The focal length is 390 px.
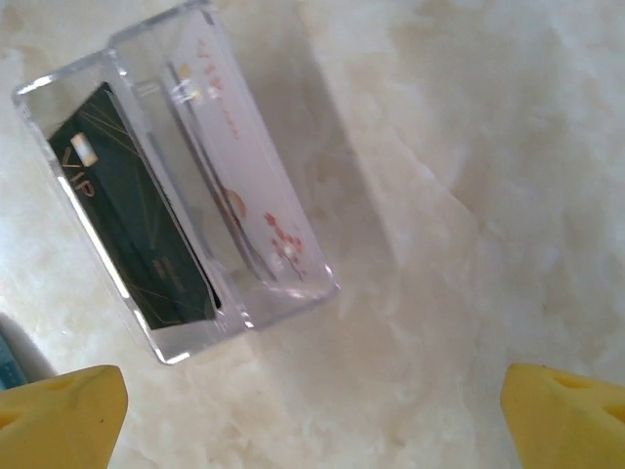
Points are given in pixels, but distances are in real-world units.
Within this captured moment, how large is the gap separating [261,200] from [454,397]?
169 mm

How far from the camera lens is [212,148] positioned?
0.143 m

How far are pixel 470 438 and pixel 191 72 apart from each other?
0.240 meters

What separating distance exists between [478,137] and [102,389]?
0.209 metres

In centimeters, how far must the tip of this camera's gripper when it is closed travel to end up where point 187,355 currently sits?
6.3

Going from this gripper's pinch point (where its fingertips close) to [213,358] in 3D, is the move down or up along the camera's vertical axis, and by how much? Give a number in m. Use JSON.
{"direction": "down", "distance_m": 0.022}

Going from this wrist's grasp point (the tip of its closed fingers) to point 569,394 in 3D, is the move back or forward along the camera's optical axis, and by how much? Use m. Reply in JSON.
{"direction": "back", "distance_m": 0.020}

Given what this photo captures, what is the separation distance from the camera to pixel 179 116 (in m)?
0.168

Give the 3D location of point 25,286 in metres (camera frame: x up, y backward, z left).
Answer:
(-0.021, -0.163, 0.123)

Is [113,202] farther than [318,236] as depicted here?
No

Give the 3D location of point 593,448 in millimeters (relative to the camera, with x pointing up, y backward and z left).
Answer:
(-36, -65, -48)

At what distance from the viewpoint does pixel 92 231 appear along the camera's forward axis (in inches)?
5.22

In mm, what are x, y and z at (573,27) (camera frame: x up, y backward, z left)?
(123, -222, -152)

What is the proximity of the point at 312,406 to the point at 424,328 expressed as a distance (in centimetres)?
7.4

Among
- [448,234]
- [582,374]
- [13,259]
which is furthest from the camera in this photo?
[582,374]

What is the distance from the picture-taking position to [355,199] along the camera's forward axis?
0.197m

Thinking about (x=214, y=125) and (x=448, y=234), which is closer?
(x=214, y=125)

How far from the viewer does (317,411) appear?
0.659 feet

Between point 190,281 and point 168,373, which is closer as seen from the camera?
point 190,281

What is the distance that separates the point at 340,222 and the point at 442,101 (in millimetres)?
86

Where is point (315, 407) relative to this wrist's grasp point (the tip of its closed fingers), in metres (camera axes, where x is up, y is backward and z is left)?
(-0.053, -0.107, -0.001)

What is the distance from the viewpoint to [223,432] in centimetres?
18.9

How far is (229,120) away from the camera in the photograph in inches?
4.92

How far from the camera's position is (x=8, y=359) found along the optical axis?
6.30 inches

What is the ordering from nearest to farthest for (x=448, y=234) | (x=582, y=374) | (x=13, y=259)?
(x=13, y=259) → (x=448, y=234) → (x=582, y=374)

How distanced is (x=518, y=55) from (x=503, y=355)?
17.3 centimetres

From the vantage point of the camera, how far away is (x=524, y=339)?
0.230 metres
